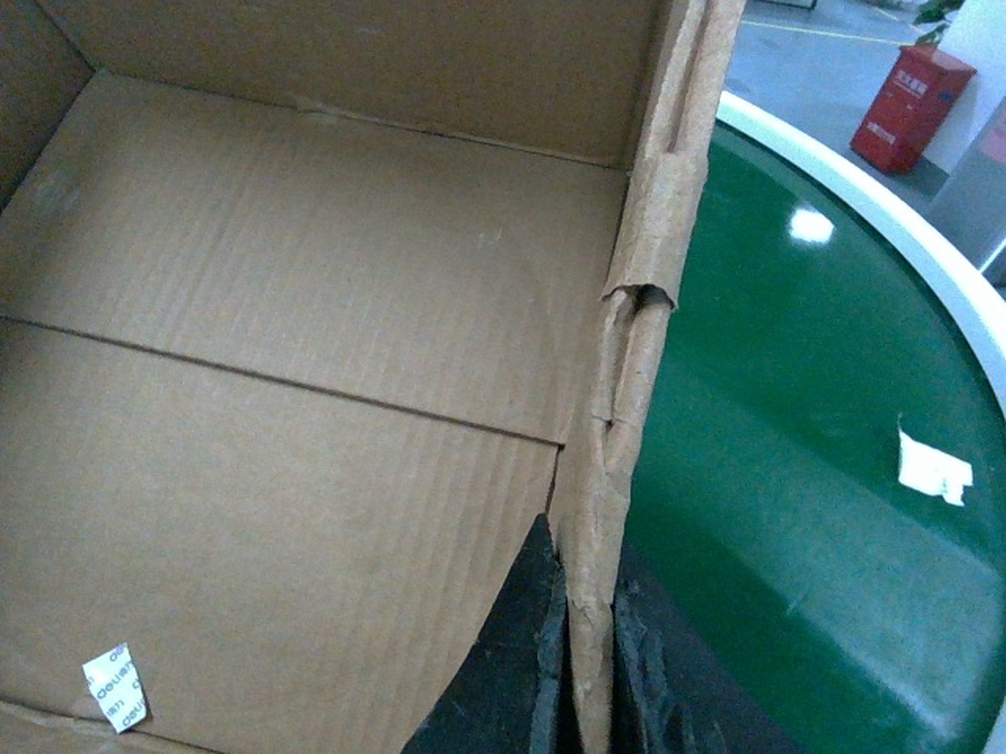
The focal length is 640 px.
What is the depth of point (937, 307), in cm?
85.8
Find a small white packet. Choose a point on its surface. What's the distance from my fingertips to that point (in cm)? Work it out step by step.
Where the fingertips would meet: pixel (568, 533), depth ≈ 10.1 cm
Small white packet: pixel (112, 687), depth ≈ 24.3 cm
Forward = object depth - fingertip depth = 24.3 - 10.1 = 14.2 cm
Right of the fingertips ≈ -16.3 cm
Down from the fingertips ≈ 9.2 cm
Distance = √(forward² + right² + down²) = √(14.2² + (-16.3)² + 9.2²) = 23.5 cm
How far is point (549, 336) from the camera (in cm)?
29.1
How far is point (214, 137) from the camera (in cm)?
32.2
